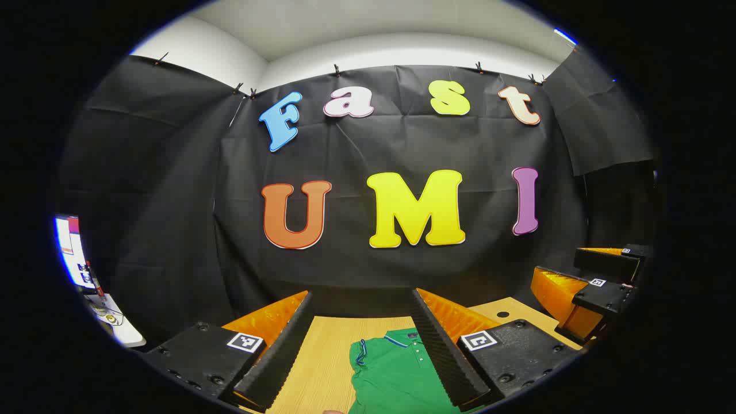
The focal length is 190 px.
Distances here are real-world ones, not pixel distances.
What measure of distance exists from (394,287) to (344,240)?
264mm

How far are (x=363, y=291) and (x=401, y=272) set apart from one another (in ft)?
0.525

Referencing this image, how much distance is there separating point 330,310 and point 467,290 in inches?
20.87

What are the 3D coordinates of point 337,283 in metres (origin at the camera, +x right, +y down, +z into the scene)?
(-0.107, 0.296, 0.611)

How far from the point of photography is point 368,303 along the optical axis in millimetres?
602

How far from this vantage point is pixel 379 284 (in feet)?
1.986

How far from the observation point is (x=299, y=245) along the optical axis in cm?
63.5

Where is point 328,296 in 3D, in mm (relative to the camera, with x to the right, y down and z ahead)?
(-142, 361, 607)

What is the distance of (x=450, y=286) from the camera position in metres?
0.572

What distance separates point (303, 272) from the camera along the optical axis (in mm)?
621

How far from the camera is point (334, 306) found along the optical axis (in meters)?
0.602

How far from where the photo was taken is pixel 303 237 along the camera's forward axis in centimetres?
63.8

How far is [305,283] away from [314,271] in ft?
0.239

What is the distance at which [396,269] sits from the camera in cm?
60.2

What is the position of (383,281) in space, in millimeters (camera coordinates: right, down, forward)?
(58, 281, 605)

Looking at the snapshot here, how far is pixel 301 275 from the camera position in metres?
0.620
